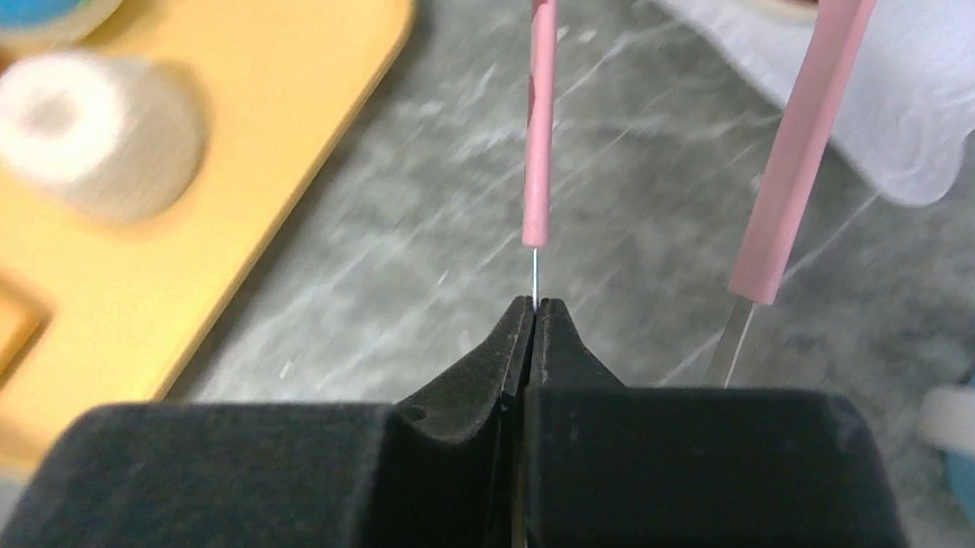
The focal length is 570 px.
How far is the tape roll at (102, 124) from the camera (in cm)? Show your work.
Actual span ~ 5.1 cm
Opposite edges: (88, 214), (109, 59)
Span in pixels = sqrt((109 - 88)**2 + (214 - 59)**2) = 156 px
Depth = focal length * actual span / span in pixels = 570 * 5.1 / 156 = 18.6 cm
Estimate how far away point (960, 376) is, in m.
0.210
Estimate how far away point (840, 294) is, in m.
0.210
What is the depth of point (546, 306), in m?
0.135
